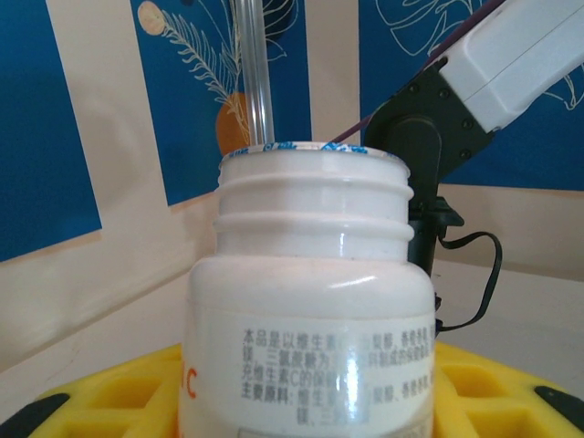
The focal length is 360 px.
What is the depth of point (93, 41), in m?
0.52
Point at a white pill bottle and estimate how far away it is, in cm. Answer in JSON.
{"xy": [308, 342], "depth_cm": 4.7}
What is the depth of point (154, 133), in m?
0.62
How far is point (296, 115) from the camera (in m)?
0.79
